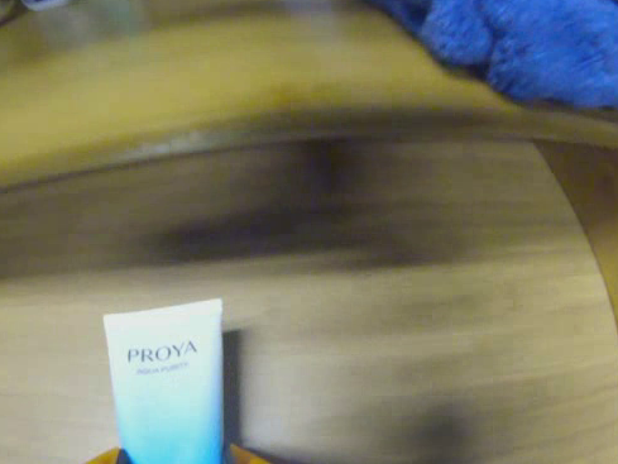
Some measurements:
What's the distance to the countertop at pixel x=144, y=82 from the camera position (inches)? 5.8 inches
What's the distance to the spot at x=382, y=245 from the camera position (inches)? 9.4 inches
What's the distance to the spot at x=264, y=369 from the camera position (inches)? 7.5 inches
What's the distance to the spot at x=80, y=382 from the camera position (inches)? 7.0 inches
